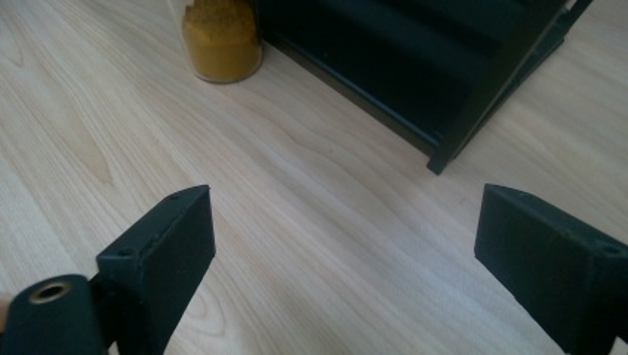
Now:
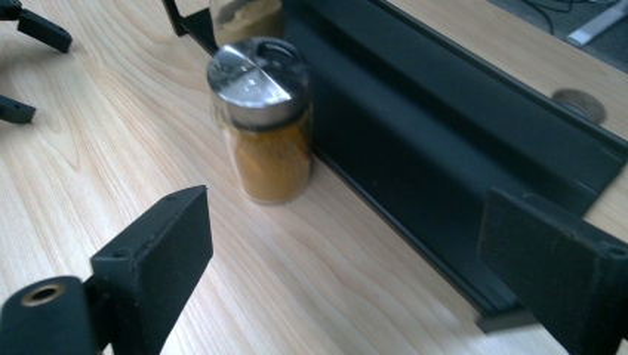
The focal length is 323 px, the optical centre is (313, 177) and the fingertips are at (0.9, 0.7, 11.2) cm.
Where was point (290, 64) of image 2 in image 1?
out of view
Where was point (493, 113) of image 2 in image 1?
out of view
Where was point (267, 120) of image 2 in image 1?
out of view
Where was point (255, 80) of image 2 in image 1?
out of view
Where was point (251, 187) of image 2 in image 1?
[202, 68]
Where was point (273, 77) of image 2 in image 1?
out of view
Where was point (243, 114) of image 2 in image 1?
out of view
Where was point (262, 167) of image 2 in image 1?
[211, 37]
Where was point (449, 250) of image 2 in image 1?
[403, 107]
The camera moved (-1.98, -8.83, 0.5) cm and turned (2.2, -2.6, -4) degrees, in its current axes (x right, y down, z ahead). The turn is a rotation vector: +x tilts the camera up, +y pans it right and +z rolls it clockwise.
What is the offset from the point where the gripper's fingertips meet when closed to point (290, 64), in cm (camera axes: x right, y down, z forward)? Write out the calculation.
Match in image 1: out of view, so can't triangulate
Depth by eye ≈ 17.7 cm
Right of the camera = (x - centre x) · depth / focal length = (290 - 313) · 17.7 / 323 = -1.3 cm
Down from the camera = (y - centre y) · depth / focal length = (64 - 177) · 17.7 / 323 = -6.2 cm
Offset = (right, down, depth) - fingertips = (-1.3, -6.2, 17.7) - (0.9, 0.7, 11.2) = (-2.2, -6.9, 6.5) cm
Would the fingertips close on that exact spot? no
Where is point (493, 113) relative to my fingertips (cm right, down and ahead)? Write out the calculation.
Match in image 1: out of view, so can't triangulate
Depth by eye ≈ 29.4 cm
Right of the camera ≈ 16.6 cm
Down from the camera ≈ -5.9 cm
Offset = (right, down, depth) - fingertips = (16.6, -5.9, 29.4) - (0.9, 0.7, 11.2) = (15.7, -6.6, 18.2) cm
Would the fingertips close on that exact spot? no
